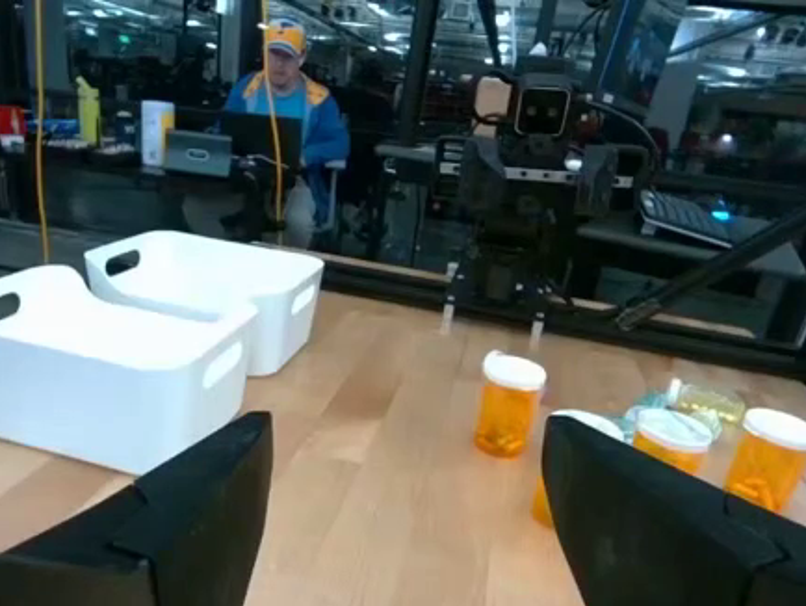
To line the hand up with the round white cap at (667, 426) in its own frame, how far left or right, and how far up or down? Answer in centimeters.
right: 18.9 cm, down: 12.8 cm
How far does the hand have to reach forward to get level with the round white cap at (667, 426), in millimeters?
around 247 mm
